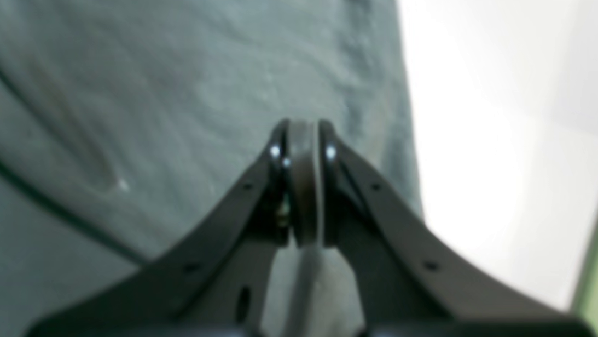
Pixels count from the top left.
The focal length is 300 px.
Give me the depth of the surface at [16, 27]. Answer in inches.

5.8

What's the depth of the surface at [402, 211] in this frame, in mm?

72

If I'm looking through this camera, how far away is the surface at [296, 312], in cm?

17.8

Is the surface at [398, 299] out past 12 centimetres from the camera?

no

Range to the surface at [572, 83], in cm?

27.9

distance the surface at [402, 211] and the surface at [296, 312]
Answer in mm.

132

